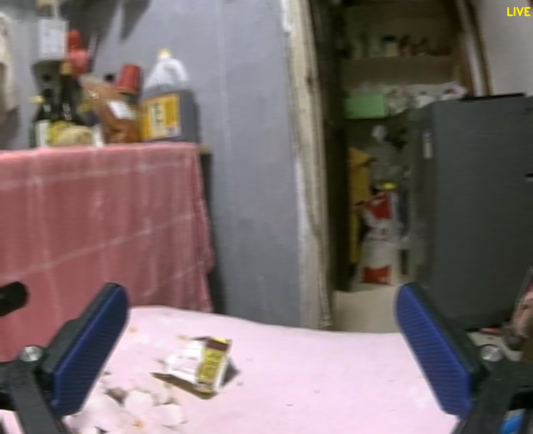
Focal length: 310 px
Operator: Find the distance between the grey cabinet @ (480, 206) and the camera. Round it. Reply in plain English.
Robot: From where the picture was taken, the grey cabinet @ (480, 206) is about 86 centimeters away.
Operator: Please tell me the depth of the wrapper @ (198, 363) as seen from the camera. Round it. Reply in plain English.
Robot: The wrapper @ (198, 363) lies at roughly 27 centimeters from the camera.
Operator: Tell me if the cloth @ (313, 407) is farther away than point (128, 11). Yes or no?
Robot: No
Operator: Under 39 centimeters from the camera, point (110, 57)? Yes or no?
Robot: No
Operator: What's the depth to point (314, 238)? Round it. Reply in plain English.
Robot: From where the picture was taken, point (314, 238) is about 71 centimeters away.
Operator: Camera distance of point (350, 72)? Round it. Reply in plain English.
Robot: The picture puts point (350, 72) at a depth of 173 centimeters.
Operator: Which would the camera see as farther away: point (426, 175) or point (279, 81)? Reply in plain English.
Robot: As for point (426, 175) and point (279, 81), the farther away is point (426, 175).
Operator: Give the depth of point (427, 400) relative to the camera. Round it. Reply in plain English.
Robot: Along the camera's viewing axis, point (427, 400) is 20 centimeters out.
